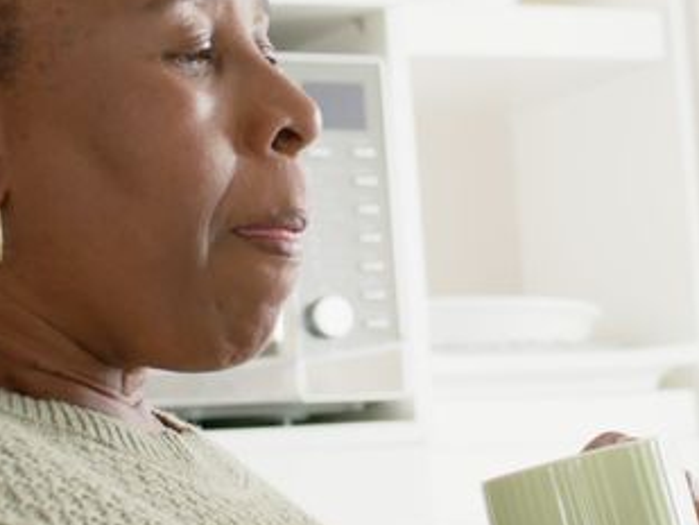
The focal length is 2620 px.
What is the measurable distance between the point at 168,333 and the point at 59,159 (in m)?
0.08

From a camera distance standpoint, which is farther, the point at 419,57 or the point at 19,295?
the point at 419,57

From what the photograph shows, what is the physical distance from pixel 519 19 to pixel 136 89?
1.45 meters

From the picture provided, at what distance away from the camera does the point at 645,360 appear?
7.82 ft

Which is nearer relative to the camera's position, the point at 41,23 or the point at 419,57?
the point at 41,23

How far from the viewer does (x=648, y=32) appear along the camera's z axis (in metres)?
2.45

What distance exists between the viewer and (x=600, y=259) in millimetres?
2573

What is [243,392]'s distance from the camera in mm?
2099

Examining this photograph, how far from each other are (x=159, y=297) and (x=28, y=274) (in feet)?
0.16

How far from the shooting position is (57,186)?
0.97 metres

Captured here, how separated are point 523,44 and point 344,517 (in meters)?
0.50

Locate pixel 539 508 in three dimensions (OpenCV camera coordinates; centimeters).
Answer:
(8, 11, 112)

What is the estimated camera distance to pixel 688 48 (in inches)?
97.3

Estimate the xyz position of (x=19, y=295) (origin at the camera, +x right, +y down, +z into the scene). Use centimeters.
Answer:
(-12, 1, 98)

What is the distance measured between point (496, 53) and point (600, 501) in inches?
51.7

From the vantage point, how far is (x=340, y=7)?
2.24m

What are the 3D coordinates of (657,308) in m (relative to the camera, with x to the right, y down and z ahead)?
(0.29, 0.04, 2.48)

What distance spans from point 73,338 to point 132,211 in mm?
55

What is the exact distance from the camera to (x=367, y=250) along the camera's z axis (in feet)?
7.18

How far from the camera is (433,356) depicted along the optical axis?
2.29 m
